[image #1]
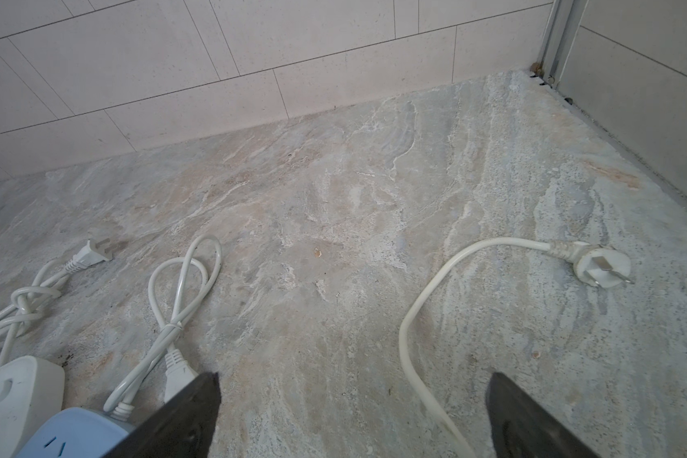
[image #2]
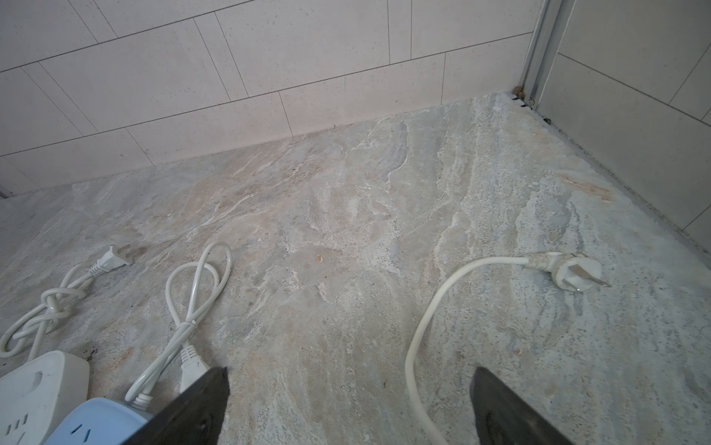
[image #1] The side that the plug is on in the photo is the right.
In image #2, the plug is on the right.
